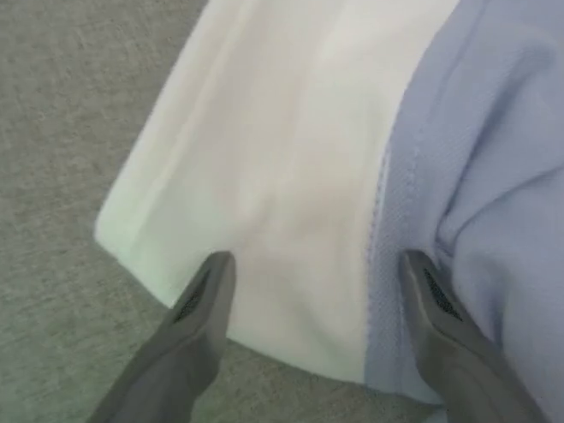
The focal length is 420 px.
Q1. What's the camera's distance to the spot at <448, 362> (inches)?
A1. roughly 2.8 inches

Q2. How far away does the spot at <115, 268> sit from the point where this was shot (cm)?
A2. roughly 11.5 centimeters

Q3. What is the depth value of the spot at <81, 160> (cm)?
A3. roughly 12.4 centimeters

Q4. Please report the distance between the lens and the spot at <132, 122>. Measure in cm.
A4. roughly 12.9 centimeters

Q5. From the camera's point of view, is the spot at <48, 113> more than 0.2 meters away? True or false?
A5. false

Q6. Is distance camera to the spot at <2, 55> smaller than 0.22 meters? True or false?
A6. true

